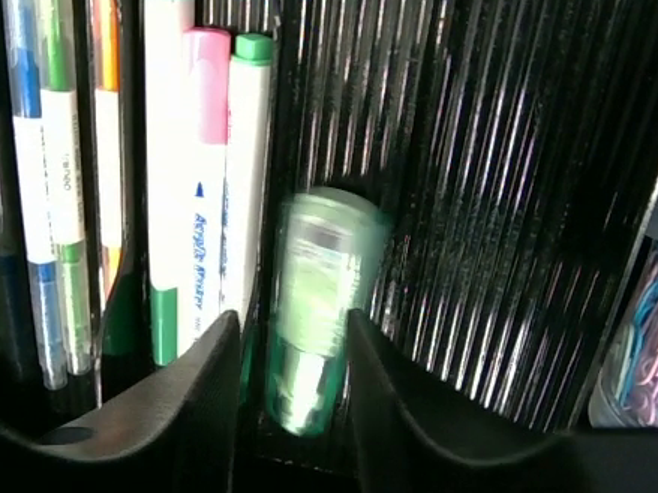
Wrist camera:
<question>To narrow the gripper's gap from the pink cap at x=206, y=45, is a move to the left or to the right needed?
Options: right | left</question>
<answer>left</answer>
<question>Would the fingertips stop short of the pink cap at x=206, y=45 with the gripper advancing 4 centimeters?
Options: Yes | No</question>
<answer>Yes</answer>
